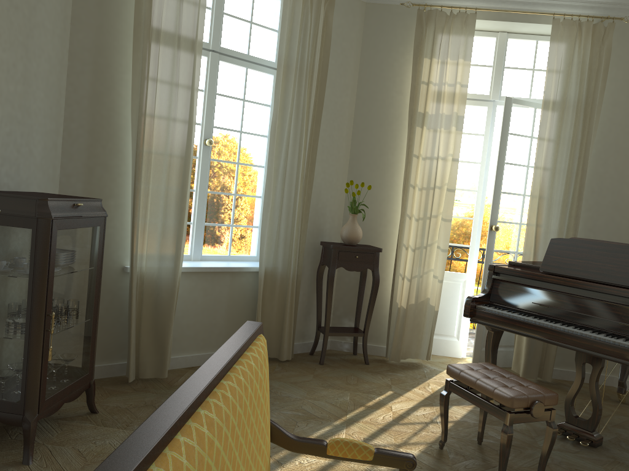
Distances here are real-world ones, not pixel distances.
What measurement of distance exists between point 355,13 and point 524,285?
3.06 meters

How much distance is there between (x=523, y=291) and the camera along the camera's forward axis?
4006 millimetres

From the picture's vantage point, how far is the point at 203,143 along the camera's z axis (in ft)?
15.6

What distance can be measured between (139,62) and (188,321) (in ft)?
6.80

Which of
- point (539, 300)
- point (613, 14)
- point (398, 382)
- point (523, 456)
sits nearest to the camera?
point (523, 456)

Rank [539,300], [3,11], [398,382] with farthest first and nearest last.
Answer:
1. [398,382]
2. [539,300]
3. [3,11]

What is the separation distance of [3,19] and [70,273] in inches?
58.6

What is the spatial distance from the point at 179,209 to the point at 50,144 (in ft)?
3.19

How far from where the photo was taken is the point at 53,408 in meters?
3.04

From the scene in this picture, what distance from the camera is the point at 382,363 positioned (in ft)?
17.3

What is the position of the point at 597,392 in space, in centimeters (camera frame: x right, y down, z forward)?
(199, 110, 383)

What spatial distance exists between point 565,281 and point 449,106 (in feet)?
7.00

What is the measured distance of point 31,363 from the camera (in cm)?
283

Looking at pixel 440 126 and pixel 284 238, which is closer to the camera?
pixel 284 238

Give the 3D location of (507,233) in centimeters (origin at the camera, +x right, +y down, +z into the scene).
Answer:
(193, -2, 545)

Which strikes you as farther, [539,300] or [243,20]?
[243,20]

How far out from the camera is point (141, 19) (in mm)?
3843

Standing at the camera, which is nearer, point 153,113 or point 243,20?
point 153,113

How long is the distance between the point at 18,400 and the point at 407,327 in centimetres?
351

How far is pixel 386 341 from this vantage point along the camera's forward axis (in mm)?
5403

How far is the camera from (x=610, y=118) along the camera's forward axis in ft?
17.0

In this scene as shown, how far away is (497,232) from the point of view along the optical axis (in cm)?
541

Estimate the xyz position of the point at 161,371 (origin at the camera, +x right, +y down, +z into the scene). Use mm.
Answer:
(-1170, 1039, 4160)
